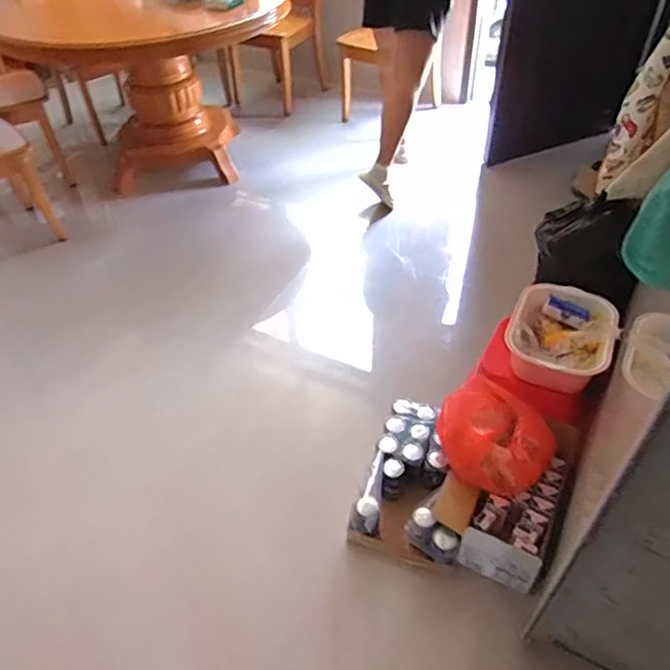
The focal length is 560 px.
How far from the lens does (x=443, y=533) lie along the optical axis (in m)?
1.255

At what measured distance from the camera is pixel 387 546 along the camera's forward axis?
1.359 m

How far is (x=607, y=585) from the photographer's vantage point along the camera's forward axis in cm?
95.4

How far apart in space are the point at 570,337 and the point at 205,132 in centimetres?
188.5

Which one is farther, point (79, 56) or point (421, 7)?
point (79, 56)

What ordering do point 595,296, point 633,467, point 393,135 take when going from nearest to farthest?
point 633,467 < point 595,296 < point 393,135

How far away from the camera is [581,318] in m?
1.378

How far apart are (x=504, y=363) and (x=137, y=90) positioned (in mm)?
2060

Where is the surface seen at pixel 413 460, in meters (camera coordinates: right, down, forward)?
(0.194, 0.310, 1.378)

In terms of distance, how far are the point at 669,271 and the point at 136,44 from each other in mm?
2278

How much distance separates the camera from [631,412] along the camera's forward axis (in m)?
1.213

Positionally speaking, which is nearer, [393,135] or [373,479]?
[373,479]

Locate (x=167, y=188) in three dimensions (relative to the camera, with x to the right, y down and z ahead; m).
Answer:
(-0.778, -0.680, 2.592)

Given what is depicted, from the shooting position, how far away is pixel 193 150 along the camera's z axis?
8.254 ft

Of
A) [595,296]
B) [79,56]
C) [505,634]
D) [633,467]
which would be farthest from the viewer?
[79,56]

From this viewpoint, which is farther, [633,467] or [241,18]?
[241,18]

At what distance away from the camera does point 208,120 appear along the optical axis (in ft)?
8.513

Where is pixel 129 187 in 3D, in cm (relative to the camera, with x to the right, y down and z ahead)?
(-93.5, -67.1, 253.2)

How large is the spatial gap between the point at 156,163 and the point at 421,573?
2.055 meters

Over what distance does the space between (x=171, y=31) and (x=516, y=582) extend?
2.296 metres

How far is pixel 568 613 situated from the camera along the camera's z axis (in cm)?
109.0

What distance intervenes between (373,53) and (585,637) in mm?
2314

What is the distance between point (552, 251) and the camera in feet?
4.813
